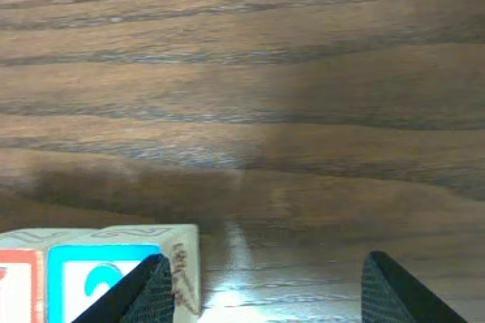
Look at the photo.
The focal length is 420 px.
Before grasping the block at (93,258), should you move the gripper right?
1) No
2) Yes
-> 1) No
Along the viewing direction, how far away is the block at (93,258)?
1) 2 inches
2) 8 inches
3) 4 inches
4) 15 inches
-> 3) 4 inches
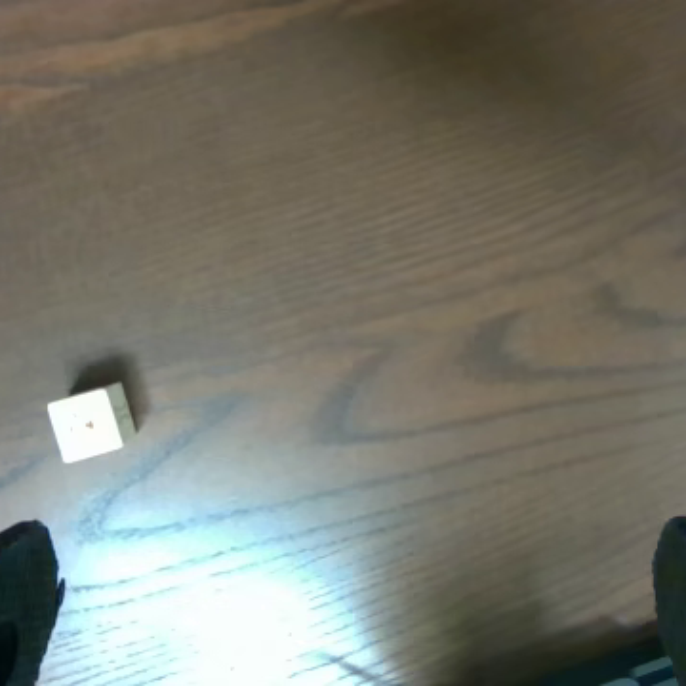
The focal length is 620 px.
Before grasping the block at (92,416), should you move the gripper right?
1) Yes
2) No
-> 2) No
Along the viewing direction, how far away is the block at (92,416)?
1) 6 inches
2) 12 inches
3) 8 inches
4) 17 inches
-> 2) 12 inches
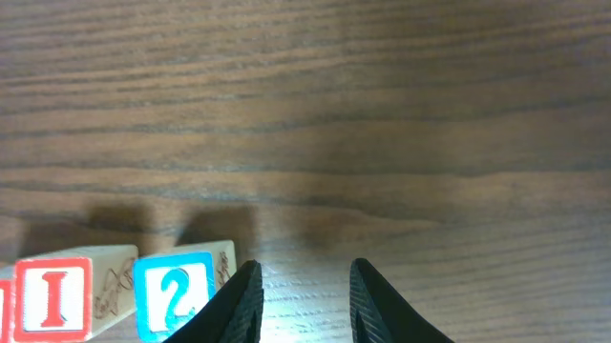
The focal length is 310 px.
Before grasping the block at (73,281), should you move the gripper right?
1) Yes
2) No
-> 2) No
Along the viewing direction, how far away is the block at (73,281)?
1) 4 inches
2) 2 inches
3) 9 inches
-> 1) 4 inches
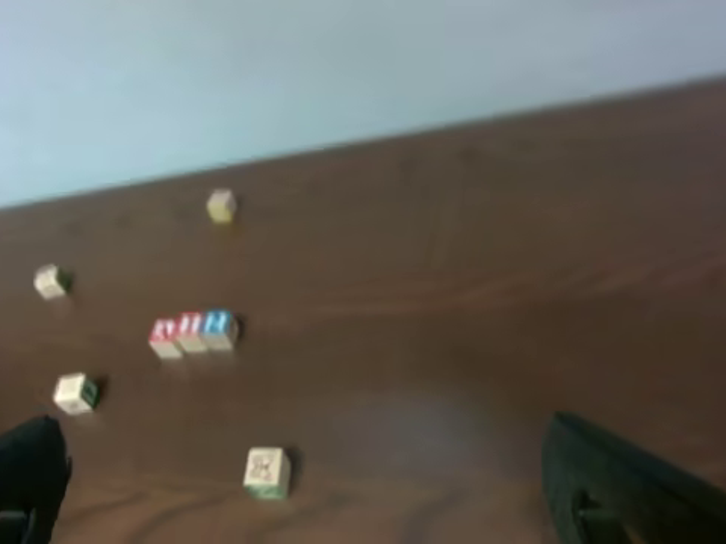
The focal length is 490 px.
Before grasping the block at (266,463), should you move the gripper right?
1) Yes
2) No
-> 2) No
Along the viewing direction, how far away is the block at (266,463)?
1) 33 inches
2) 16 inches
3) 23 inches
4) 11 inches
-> 2) 16 inches
